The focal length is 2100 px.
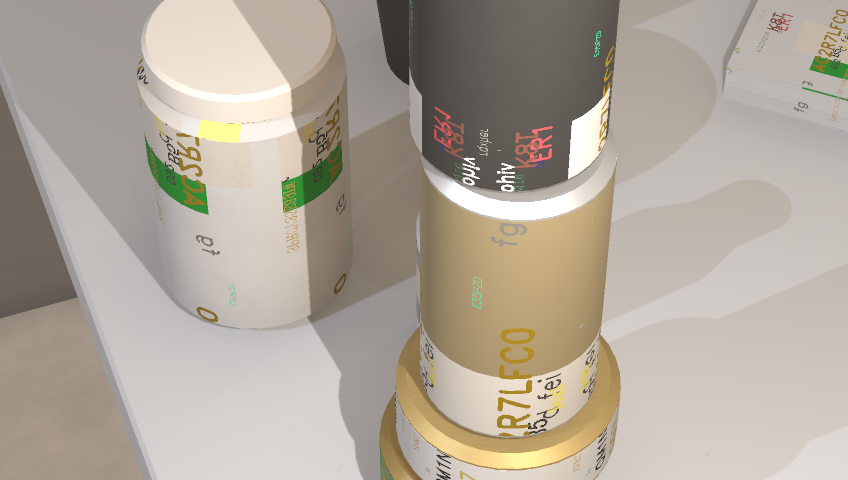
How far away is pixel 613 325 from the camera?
90.0cm

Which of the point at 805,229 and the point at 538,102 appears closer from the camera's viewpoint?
the point at 538,102

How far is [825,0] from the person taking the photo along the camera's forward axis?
3.328 ft

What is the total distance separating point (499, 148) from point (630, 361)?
0.801ft

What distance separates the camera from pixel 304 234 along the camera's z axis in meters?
0.859

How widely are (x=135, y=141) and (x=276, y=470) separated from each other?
205 millimetres

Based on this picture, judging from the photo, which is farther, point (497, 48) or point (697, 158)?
point (697, 158)

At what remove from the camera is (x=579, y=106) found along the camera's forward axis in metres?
0.660

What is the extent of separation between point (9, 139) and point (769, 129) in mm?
1080

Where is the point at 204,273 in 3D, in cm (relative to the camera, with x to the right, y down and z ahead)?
(-9.1, 1.4, 87.2)

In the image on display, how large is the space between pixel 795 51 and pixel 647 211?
114 millimetres

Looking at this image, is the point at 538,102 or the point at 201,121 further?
the point at 201,121

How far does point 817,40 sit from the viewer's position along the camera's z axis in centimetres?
99.4

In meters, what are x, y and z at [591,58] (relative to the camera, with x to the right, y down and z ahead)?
(0.052, -0.056, 0.649)

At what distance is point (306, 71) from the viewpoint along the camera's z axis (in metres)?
0.809

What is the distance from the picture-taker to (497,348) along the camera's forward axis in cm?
72.9

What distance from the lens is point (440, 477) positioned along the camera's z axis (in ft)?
2.567
